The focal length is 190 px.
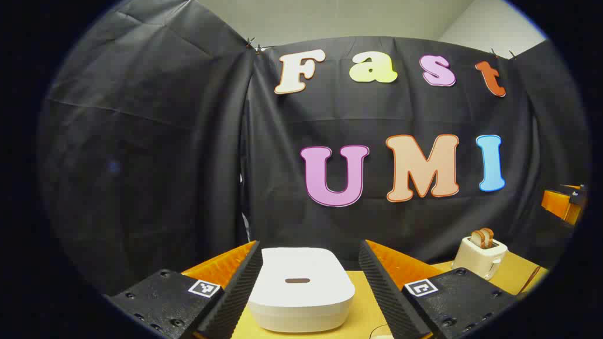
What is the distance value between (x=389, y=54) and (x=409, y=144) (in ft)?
1.906

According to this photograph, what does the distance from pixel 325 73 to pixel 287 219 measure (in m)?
0.884

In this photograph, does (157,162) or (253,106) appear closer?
(157,162)

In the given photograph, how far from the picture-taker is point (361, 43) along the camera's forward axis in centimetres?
80.0

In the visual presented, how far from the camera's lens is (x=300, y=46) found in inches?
36.73

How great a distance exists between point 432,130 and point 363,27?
135.8 cm

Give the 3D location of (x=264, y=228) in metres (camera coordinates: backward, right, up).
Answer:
(-0.901, -0.190, -0.345)

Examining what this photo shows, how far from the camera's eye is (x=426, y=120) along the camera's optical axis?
0.681 metres

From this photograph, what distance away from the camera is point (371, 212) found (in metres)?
0.763

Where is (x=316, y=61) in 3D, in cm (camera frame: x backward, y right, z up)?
(-89.1, 7.8, 69.5)

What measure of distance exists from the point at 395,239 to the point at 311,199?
1.489ft

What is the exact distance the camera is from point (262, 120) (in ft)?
3.100

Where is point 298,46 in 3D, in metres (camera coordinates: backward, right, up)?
(-0.936, -0.032, 0.874)

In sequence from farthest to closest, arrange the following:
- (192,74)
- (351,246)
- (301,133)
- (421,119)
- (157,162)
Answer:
(301,133) → (351,246) → (421,119) → (192,74) → (157,162)

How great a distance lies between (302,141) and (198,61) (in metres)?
0.655

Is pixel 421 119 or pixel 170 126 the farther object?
pixel 421 119

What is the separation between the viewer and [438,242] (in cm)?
63.1

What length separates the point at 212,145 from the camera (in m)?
0.761

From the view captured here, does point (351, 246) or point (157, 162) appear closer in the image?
point (157, 162)

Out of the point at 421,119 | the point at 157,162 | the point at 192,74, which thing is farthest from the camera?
the point at 421,119

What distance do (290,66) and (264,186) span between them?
2.583 ft

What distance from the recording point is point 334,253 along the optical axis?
807 millimetres

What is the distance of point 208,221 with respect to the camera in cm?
72.0
